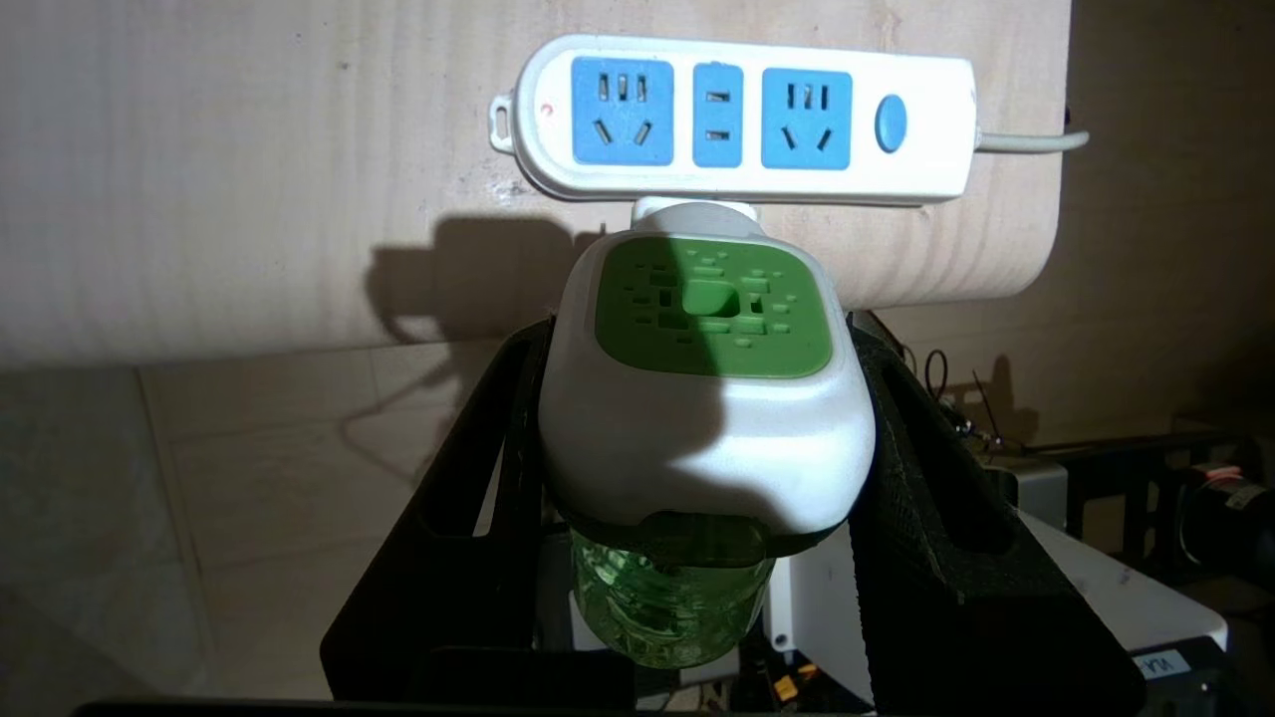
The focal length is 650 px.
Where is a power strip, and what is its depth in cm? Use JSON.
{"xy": [643, 116], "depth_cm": 22.1}
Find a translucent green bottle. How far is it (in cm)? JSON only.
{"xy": [670, 615], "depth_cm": 11.8}
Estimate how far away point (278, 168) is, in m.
0.230
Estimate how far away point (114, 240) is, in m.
0.223
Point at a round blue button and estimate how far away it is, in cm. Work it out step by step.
Pixel: (892, 113)
Edges: (891, 95), (891, 151)
Span in the image = 151 - 95 = 56 px
Real span ≈ 2.0 cm
Distance from the camera = focal length · real span / span in the image = 650 · 2.0 / 56 = 23.2 cm
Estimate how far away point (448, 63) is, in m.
0.235
